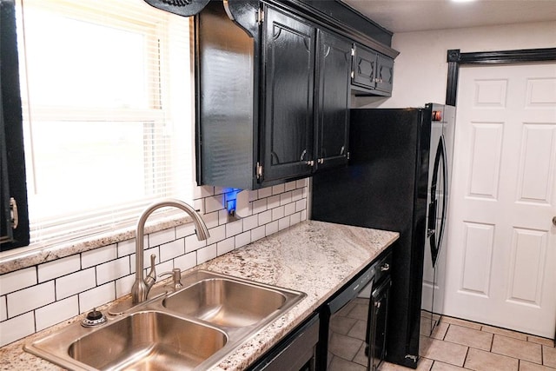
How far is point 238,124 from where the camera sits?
1.96 m

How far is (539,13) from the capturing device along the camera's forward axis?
2.96 meters

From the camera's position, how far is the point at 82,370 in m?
1.24

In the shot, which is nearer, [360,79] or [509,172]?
[360,79]

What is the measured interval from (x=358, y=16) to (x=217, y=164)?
60.9 inches

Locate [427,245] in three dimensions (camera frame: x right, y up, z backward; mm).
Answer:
(1012, -405, -3018)

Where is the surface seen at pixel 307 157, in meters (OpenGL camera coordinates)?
(0.16, 0.15, -2.36)

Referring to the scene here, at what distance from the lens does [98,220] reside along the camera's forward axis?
67.2 inches

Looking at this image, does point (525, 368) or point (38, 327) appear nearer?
point (38, 327)

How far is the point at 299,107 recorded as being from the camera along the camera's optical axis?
2229 millimetres

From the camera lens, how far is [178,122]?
6.68 feet

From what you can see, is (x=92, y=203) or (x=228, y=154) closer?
(x=92, y=203)

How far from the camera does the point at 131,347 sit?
161 cm

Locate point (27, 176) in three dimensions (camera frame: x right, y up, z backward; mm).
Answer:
(-807, 28, -1439)

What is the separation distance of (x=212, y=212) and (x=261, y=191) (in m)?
0.47

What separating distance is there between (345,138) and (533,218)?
1730 mm

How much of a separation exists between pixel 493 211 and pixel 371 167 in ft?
4.25

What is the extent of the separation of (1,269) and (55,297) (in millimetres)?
237

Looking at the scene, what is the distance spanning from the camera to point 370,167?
294 cm

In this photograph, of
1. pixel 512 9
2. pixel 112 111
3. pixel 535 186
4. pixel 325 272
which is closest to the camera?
pixel 112 111

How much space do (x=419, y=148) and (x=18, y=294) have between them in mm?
2242

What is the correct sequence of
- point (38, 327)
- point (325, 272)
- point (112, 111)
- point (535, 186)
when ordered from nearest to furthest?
point (38, 327) → point (112, 111) → point (325, 272) → point (535, 186)

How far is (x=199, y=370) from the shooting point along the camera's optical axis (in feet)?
4.04
